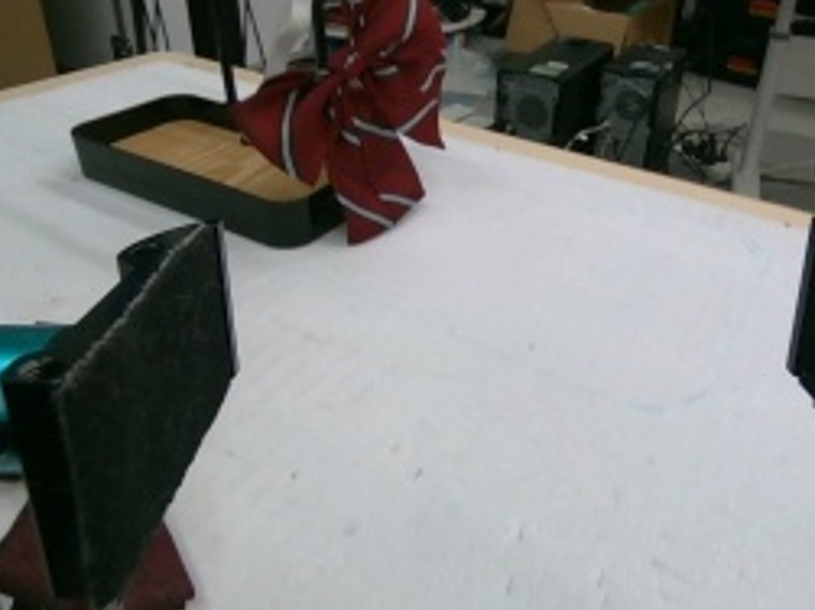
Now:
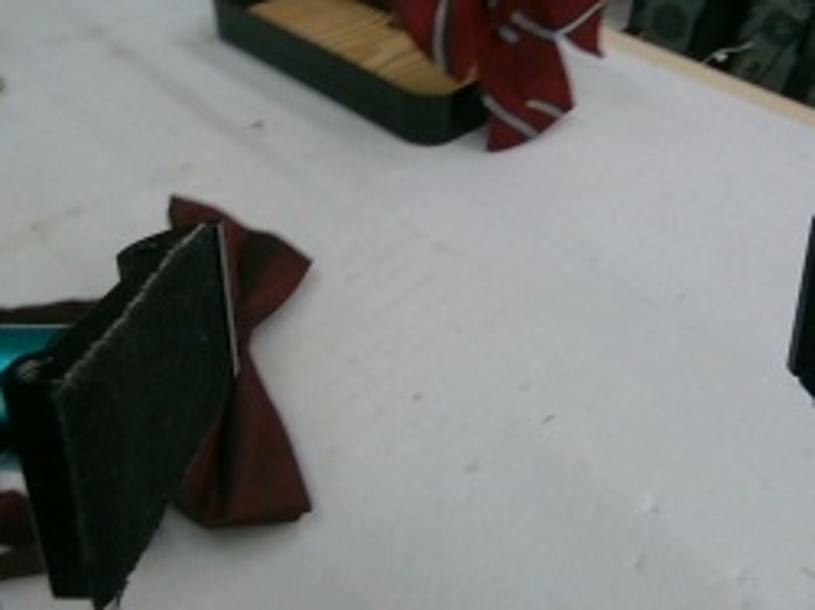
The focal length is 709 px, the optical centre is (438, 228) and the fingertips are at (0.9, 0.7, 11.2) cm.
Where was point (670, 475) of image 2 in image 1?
[532, 503]
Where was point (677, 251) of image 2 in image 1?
[526, 308]
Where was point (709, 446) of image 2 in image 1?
[565, 471]
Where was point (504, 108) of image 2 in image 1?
[358, 204]
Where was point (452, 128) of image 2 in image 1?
[313, 228]
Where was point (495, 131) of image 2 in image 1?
[353, 226]
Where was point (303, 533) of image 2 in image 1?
out of view
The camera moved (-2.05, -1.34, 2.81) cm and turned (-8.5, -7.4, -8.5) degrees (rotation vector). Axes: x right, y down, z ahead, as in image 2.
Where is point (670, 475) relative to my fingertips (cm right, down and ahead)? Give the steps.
Match in image 1: (532, 503)
Lens distortion: small
Corrected for the turn = (532, 503) rotated by (8.5, 7.4, 8.5) degrees = (587, 410)
Shift in x = 587 − 670 = -83 px
Pixels from centre = 587 − 438 = 149 px
Depth = (focal length × move right − pixels from centre × move ahead) / shift = (709 × (-2.05) − 149 × 2.81) / (-83) = (-1453.45 − 418.69) / (-83) = -1872.14 / (-83) = 22.6 cm
Right of the camera = (x − centre x) × depth / focal length = (670 − 438) × 22.6 / 709 = 7.4 cm
Down from the camera = (y − centre y) × depth / focal length = (475 − 228) × 22.6 / 709 = 7.9 cm
Offset = (right, down, depth) − fingertips = (7.4, 7.9, 22.6) − (0.9, 0.7, 11.2) = (6.5, 7.2, 11.4) cm
Between the fingers? no
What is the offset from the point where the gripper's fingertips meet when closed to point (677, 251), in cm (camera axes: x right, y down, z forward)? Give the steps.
Match in image 1: (526, 308)
Lens distortion: small
Corrected for the turn = (526, 308) rotated by (8.5, 7.4, 8.5) degrees = (615, 223)
Shift in x = 615 − 677 = -62 px
Pixels from centre = 615 − 438 = 177 px
Depth = (focal length × move right − pixels from centre × move ahead) / shift = (709 × (-2.05) − 177 × 2.81) / (-62) = (-1453.45 − 497.37) / (-62) = -1950.82 / (-62) = 31.5 cm
Right of the camera = (x − centre x) × depth / focal length = (677 − 438) × 31.5 / 709 = 10.6 cm
Down from the camera = (y − centre y) × depth / focal length = (251 − 228) × 31.5 / 709 = 1.0 cm
Offset = (right, down, depth) − fingertips = (10.6, 1.0, 31.5) − (0.9, 0.7, 11.2) = (9.7, 0.3, 20.3) cm
Between the fingers? no
